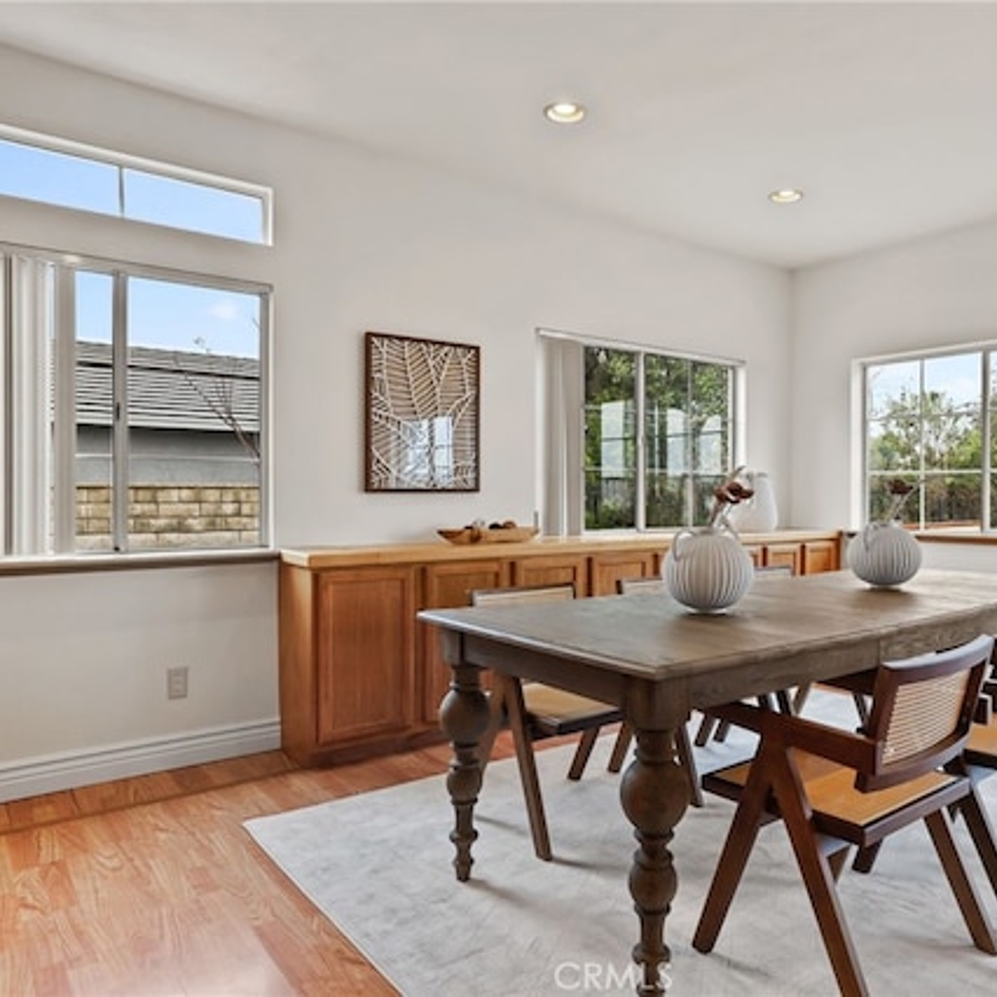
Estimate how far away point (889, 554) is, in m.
3.018
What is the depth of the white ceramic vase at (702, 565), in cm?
232.6
